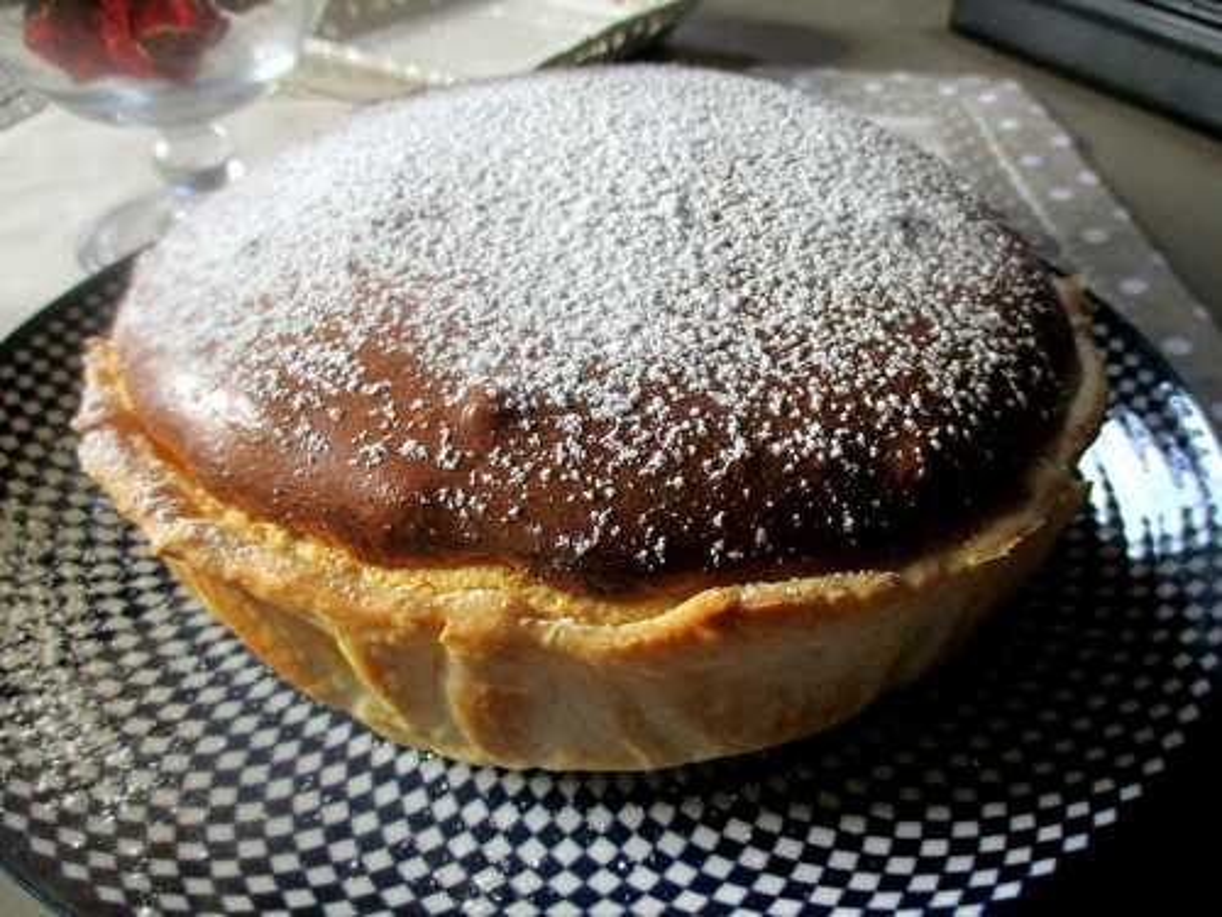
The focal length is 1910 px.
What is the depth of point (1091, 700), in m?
0.39
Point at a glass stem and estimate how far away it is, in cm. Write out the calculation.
Location: (194, 160)
Endpoints: (155, 152), (240, 167)
Size in pixels = √((240 - 155)² + (167 - 152)²) = 86 px
Real size ≈ 2.7 cm
Distance from the camera = focal length × real size / size in pixels = 1910 × 2.7 / 86 = 60.0 cm
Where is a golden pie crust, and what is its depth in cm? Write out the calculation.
Location: (578, 644)
Endpoints: (152, 548), (1003, 600)
Size in pixels = √((1003 - 152)² + (600 - 548)²) = 853 px
Real size ≈ 17.0 cm
Distance from the camera = focal length × real size / size in pixels = 1910 × 17.0 / 853 = 38.1 cm
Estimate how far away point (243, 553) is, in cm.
38.6
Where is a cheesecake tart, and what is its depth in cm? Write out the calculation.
Location: (600, 412)
Endpoints: (79, 419), (1098, 412)
Size in pixels = √((1098 - 79)² + (419 - 412)²) = 1019 px
Real size ≈ 20.9 cm
Distance from the camera = focal length × real size / size in pixels = 1910 × 20.9 / 1019 = 39.2 cm
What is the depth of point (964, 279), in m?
0.42
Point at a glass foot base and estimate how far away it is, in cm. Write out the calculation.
Location: (128, 231)
Endpoints: (76, 257), (179, 199)
Size in pixels = √((179 - 76)² + (257 - 199)²) = 118 px
Real size ≈ 3.6 cm
Distance from the camera = focal length × real size / size in pixels = 1910 × 3.6 / 118 = 58.3 cm
